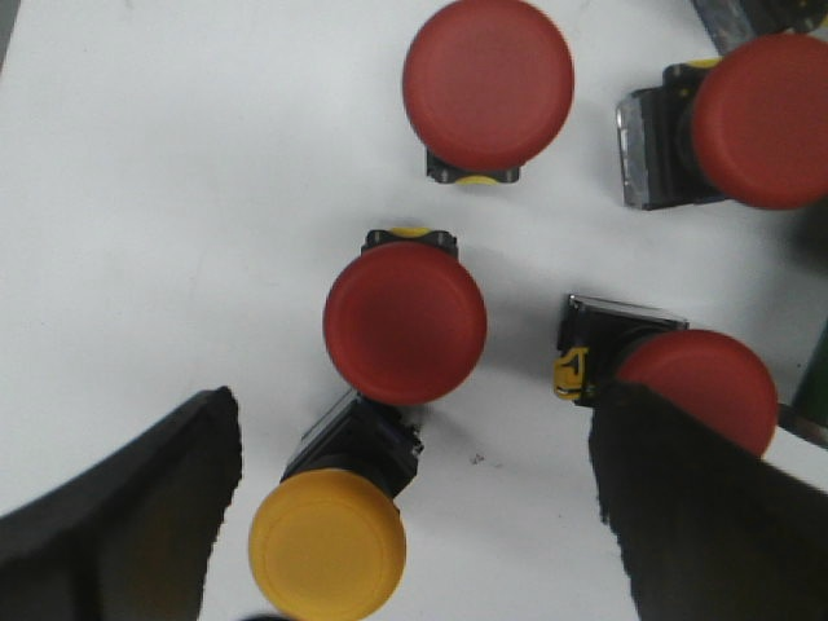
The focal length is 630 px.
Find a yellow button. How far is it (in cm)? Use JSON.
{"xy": [326, 533], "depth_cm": 15.2}
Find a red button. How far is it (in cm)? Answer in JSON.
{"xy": [489, 74], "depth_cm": 14.0}
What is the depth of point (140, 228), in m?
0.222
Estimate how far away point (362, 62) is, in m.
0.214
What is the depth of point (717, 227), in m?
0.216
